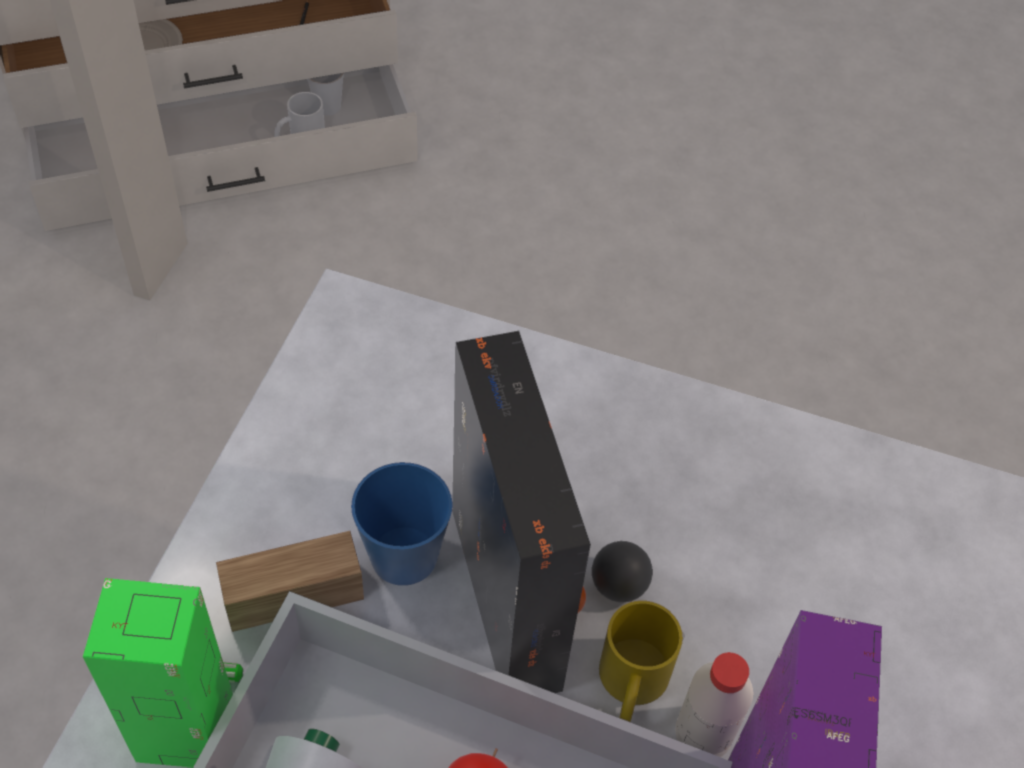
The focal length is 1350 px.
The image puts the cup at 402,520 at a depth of 1.29 m.
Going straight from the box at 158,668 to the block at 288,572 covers 0.23 m.
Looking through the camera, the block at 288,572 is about 1.21 m away.
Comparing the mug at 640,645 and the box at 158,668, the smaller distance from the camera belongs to the box.
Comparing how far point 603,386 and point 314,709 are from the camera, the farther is point 603,386.
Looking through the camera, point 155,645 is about 0.99 m away.
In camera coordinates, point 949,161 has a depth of 2.77 m.
